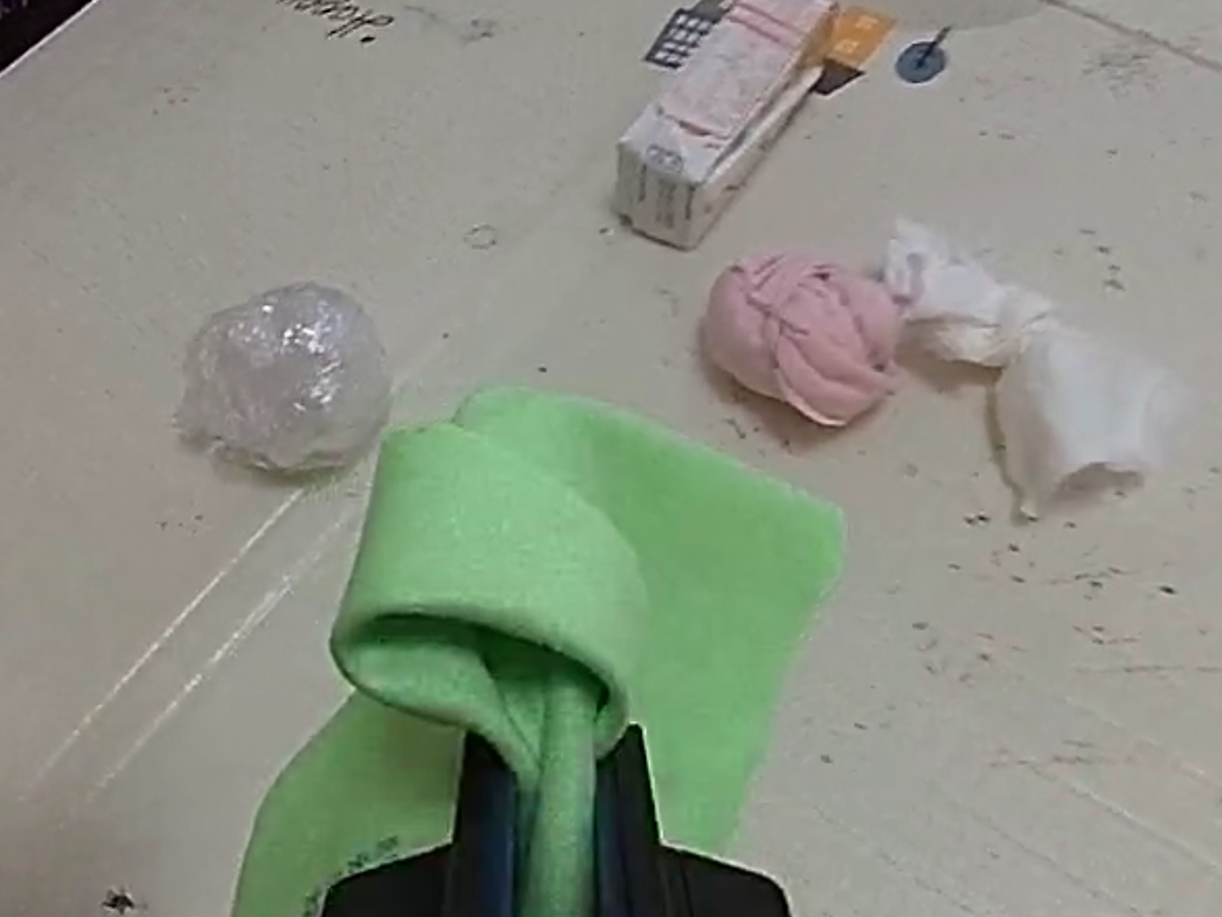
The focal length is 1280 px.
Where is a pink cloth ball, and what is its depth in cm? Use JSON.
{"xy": [807, 333], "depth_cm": 43.0}
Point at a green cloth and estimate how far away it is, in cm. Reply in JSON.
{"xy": [564, 577], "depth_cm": 12.5}
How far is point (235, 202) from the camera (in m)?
0.575
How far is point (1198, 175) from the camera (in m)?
0.493
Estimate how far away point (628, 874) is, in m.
0.098
